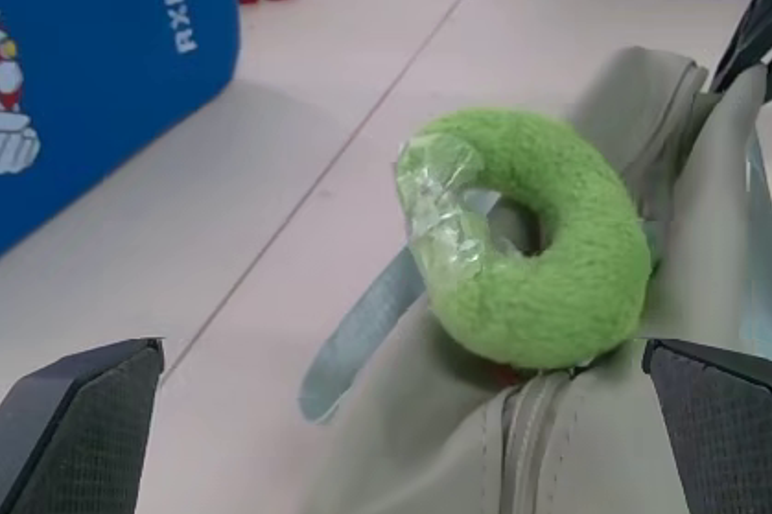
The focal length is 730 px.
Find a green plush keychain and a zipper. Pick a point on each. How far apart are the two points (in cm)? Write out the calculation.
Green plush keychain: at (553, 308), depth ≈ 15.4 cm
Zipper: at (533, 406), depth ≈ 15.4 cm
Difference across the image ≈ 2.1 cm
Depth difference = 15.4 − 15.4 = 0.0 cm
Distance = √(difference across the image² + depth difference²) = √(2.1² + 0.0²) = 2.1 cm
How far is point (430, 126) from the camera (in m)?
0.19
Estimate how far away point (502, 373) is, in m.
0.17
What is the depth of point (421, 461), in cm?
16.3
